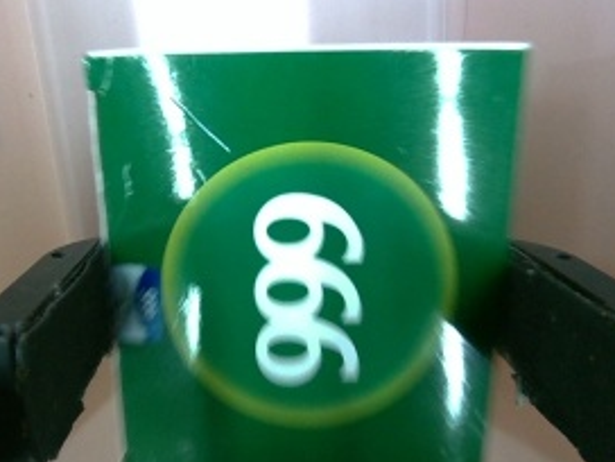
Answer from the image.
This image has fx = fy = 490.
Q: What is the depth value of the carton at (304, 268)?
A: 3.3 in
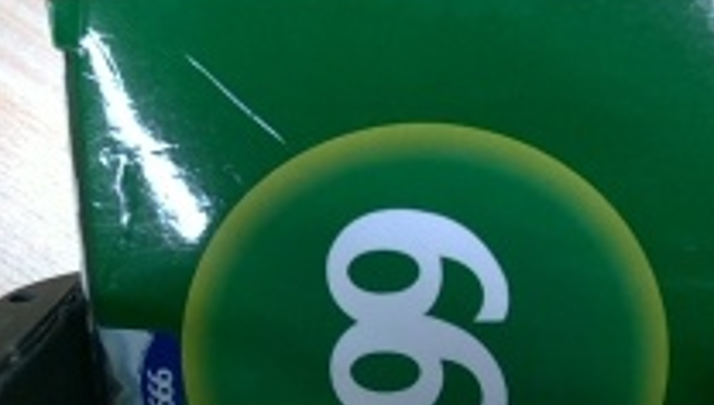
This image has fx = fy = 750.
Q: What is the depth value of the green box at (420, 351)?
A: 2.8 in
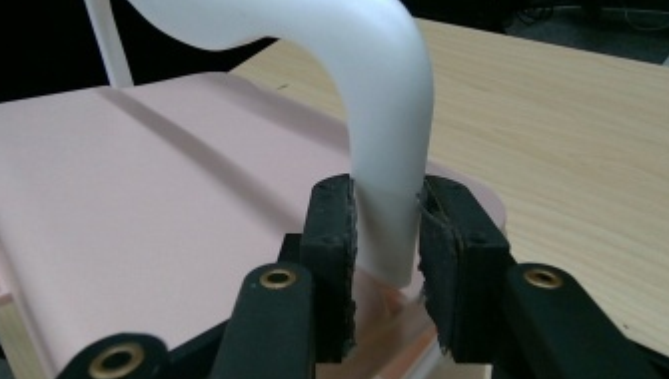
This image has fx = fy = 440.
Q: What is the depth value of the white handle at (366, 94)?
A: 3.4 in
